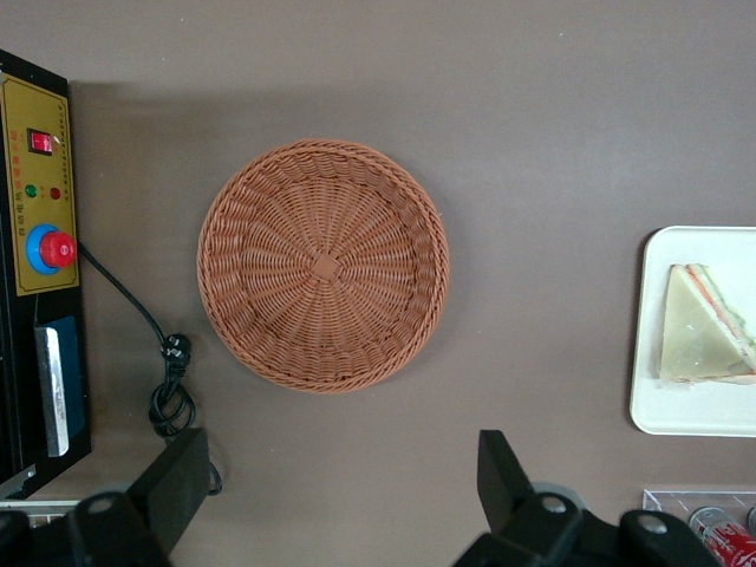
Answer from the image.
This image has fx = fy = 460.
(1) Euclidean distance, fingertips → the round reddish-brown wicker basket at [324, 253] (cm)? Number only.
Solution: 41.8
